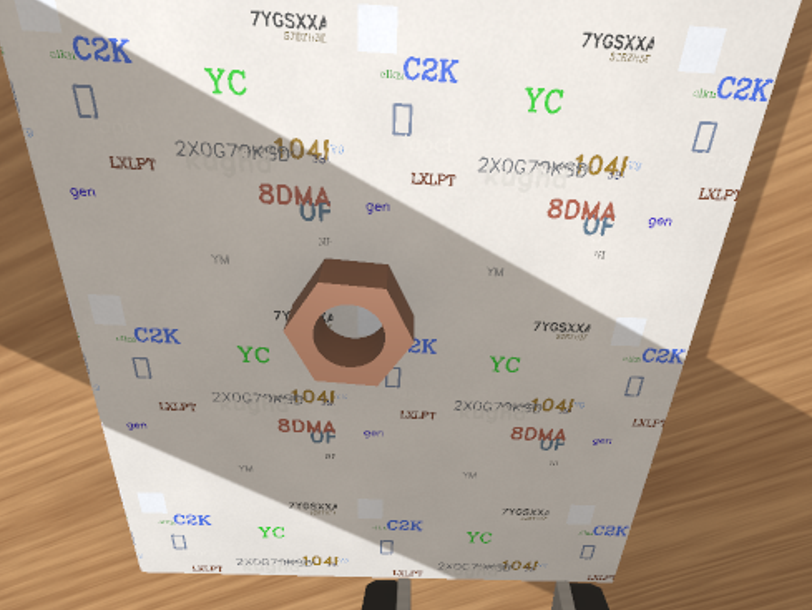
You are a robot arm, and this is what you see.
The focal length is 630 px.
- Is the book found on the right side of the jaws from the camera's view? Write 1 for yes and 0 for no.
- 0
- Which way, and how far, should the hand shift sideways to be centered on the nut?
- left: 3.1 cm
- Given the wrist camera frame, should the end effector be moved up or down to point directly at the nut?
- up
